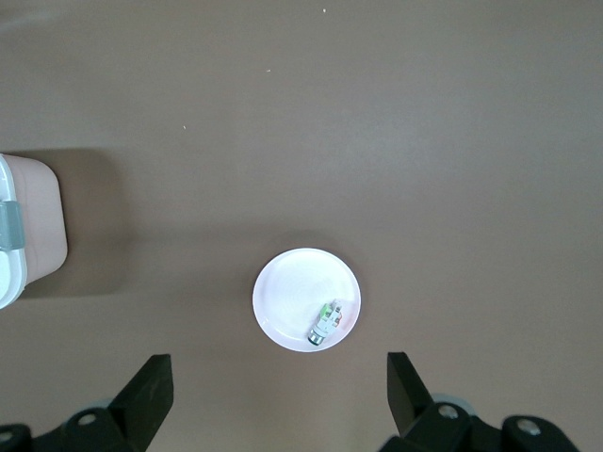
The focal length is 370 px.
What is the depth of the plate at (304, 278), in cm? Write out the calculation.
Actual span ≈ 18.4 cm
Edges: (252, 299), (360, 299)
Span in the image = 360 - 252 = 108 px
Depth = focal length · actual span / span in the image = 370 · 18.4 / 108 = 63.0 cm
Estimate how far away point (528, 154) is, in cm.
60.0
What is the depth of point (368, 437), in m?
0.671
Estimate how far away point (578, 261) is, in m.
0.621
